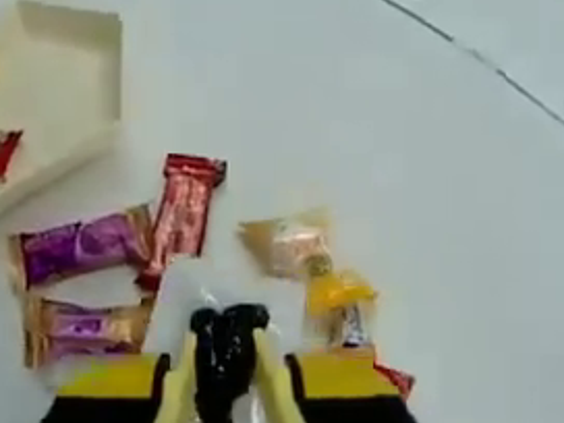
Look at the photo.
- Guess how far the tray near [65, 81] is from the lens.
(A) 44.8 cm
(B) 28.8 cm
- B
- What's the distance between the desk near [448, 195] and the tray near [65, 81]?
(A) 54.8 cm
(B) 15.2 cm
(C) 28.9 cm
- C
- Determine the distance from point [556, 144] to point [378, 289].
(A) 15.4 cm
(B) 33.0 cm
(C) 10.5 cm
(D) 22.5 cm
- D
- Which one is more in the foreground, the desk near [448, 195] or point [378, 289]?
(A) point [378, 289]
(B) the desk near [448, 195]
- A
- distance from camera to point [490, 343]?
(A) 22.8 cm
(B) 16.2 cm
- A
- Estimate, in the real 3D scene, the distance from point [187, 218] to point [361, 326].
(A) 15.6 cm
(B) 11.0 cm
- B
